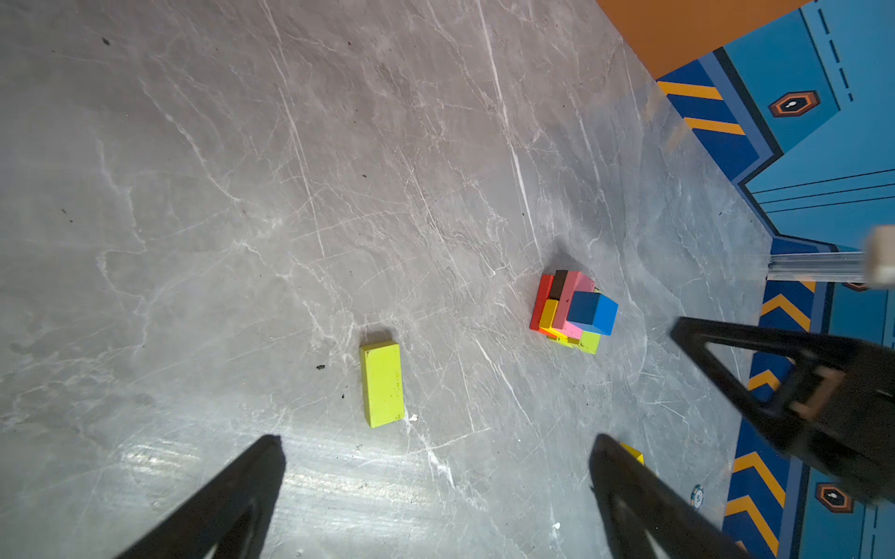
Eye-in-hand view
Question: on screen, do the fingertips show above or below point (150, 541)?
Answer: above

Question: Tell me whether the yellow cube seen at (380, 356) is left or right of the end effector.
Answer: left

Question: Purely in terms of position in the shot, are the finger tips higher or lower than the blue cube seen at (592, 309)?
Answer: lower

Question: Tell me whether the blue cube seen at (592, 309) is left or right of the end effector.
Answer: right

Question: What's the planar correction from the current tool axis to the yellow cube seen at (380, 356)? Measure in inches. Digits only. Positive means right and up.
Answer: -1.7, -3.3

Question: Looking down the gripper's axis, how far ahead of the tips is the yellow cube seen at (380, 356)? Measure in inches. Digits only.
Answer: 5.5

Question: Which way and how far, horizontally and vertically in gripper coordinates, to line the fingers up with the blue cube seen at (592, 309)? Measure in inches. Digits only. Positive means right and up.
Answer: 5.8, -2.8

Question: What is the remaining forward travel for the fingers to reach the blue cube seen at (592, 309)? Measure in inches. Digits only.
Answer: 7.2

